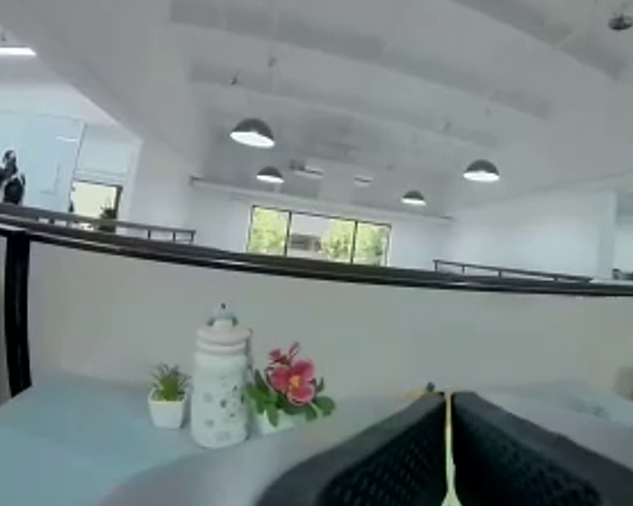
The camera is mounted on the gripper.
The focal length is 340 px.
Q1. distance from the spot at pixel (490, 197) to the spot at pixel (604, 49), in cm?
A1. approximately 347.3 cm

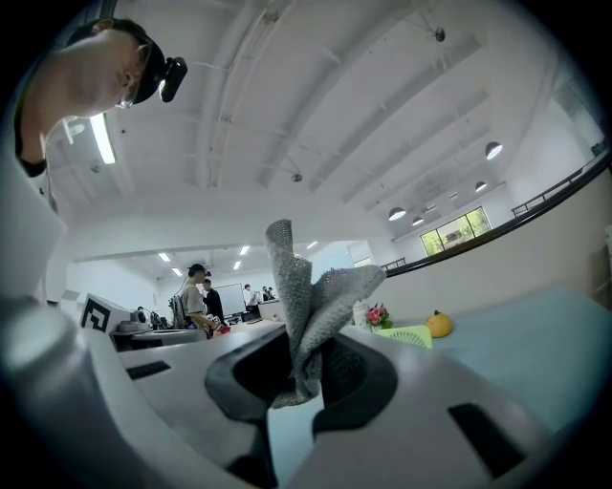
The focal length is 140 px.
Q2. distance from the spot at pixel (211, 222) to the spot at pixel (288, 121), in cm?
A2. approximately 217.9 cm

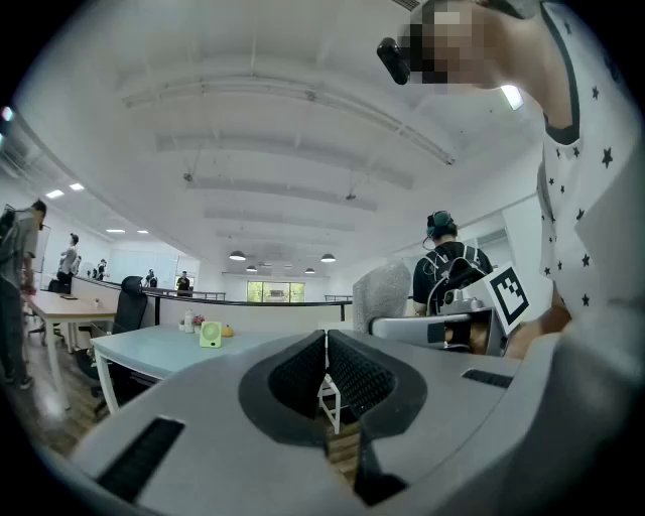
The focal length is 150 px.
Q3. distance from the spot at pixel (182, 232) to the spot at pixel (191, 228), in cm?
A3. approximately 42.8 cm

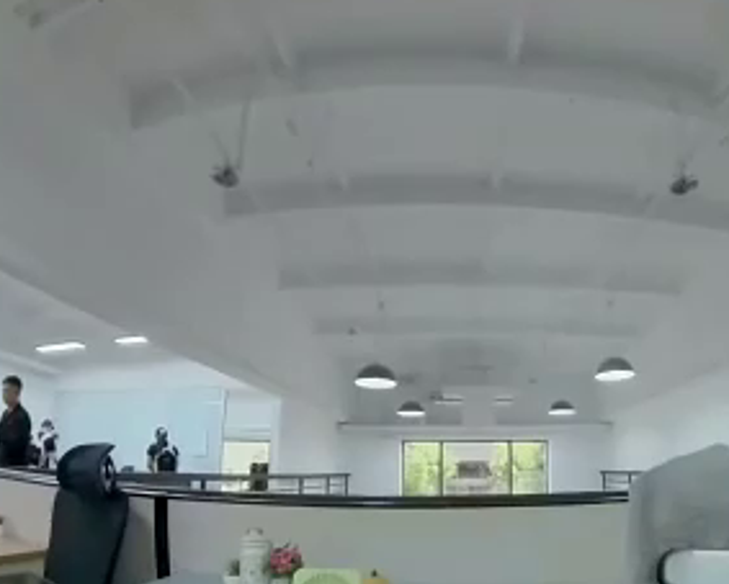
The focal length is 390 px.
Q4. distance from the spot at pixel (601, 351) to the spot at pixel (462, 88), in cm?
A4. approximately 515.9 cm

